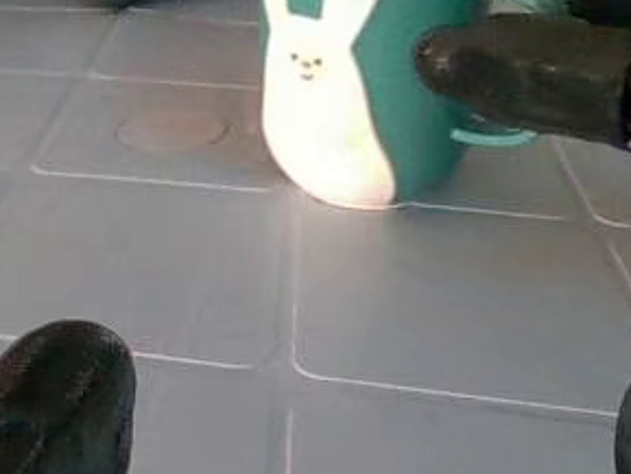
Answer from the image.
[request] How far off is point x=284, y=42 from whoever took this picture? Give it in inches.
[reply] 11.9 in
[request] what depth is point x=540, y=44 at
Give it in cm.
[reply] 23.5 cm
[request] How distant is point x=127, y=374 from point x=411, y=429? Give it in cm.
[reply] 13.2 cm
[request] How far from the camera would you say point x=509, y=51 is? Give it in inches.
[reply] 9.4 in
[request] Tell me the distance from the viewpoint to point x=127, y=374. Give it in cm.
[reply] 10.0 cm
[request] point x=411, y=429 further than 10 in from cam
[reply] no
